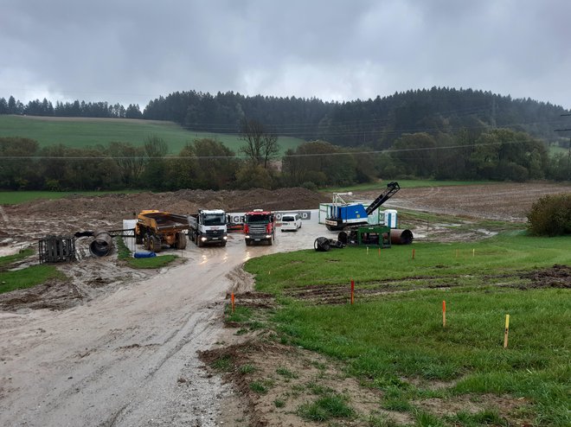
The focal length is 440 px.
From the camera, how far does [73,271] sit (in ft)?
88.6

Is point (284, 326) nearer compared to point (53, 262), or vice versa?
point (284, 326)

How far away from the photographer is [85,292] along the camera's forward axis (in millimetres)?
21891

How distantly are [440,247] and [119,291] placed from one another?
22871 mm

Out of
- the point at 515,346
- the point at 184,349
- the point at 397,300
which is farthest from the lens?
the point at 397,300

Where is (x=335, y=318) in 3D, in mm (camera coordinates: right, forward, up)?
(1579, 14023, -3337)

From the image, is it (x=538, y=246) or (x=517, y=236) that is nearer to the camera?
(x=538, y=246)

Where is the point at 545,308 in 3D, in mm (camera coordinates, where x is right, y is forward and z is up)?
(7305, 12414, -2662)

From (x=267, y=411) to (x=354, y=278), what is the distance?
13419 mm

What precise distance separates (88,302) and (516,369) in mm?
17375

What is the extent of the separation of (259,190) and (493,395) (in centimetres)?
6669

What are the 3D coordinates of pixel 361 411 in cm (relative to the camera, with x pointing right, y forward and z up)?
(128, 750, -337)

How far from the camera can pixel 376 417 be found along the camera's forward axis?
7160 mm

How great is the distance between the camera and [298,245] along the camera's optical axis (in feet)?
124

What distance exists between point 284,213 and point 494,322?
45.5 m

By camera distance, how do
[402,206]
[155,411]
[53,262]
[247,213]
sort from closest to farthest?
1. [155,411]
2. [53,262]
3. [247,213]
4. [402,206]

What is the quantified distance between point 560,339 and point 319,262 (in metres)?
16.4

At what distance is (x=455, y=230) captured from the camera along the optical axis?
45.9 metres

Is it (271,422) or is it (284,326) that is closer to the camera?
(271,422)

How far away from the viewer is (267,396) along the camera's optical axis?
8359mm

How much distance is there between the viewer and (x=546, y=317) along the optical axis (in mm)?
11508

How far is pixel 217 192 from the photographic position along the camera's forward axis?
259 feet

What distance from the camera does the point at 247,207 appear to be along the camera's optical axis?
6588 centimetres
